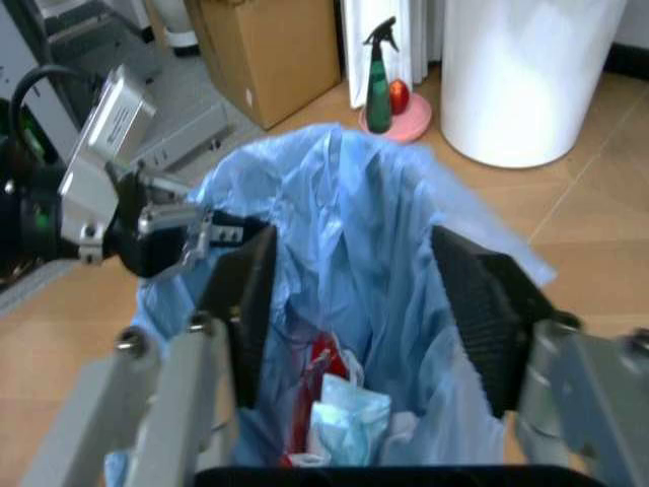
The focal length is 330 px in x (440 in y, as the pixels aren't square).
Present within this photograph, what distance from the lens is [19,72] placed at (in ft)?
2.39

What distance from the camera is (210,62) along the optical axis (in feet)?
3.99

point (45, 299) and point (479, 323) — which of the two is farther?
point (45, 299)

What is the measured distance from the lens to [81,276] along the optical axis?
2.686ft

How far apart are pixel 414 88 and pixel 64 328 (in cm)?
108.7

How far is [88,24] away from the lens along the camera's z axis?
211.9cm

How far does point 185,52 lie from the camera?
61.55 inches

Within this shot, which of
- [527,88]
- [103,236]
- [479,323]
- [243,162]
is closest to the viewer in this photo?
[479,323]

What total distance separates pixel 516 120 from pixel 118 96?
2.535 ft

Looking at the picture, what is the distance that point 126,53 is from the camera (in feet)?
5.58

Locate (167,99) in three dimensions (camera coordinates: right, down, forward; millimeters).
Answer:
(-621, -442, 1309)

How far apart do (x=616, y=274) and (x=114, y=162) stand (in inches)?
30.15

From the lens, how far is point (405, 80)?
0.97 meters

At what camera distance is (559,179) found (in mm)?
742

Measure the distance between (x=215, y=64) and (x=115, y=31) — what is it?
1231 millimetres

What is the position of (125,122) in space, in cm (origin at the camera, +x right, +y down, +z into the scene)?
(-11.8, -5.6, 19.5)

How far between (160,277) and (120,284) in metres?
0.67

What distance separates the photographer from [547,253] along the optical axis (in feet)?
2.09

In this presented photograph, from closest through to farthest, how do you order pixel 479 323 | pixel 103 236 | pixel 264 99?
pixel 479 323 < pixel 103 236 < pixel 264 99

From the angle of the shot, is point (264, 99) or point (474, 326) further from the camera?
point (264, 99)

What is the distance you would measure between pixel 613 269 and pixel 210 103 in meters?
1.22

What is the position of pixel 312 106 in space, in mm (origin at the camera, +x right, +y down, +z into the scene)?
(-31, -358, 1115)

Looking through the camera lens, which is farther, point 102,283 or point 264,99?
point 264,99
